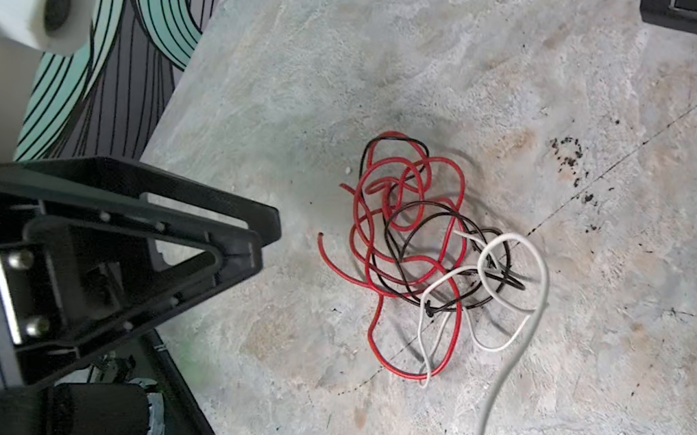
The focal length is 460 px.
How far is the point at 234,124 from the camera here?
487 millimetres

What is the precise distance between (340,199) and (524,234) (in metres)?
0.15

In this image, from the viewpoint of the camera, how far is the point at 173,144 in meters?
0.56

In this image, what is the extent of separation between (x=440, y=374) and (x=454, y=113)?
153 mm

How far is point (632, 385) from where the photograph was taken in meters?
0.18

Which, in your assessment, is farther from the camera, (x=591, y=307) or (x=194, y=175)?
(x=194, y=175)

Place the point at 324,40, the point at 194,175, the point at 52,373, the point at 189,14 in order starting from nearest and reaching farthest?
the point at 52,373, the point at 324,40, the point at 194,175, the point at 189,14

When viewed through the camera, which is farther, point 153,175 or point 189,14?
point 189,14

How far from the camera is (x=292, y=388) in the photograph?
0.33 meters

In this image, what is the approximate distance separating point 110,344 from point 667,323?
0.713 feet

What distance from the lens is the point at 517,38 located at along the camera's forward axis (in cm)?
27.6

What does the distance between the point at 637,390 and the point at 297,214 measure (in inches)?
10.65

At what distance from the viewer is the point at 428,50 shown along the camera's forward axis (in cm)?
32.9

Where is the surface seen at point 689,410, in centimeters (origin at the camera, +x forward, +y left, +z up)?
(15.9, -13.9, -7.5)

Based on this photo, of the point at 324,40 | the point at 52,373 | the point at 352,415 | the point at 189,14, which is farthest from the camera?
the point at 189,14

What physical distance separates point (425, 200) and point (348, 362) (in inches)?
4.30

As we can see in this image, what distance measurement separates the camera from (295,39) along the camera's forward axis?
0.46 meters

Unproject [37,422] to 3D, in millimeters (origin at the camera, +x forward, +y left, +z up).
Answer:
(354, 189, -124)

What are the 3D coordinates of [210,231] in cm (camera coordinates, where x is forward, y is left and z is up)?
(18.9, 4.7, -0.5)

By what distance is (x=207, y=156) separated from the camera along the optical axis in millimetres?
504

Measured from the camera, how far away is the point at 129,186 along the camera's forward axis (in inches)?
9.58

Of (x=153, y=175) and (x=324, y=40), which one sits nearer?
(x=153, y=175)

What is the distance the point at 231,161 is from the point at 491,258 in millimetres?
295
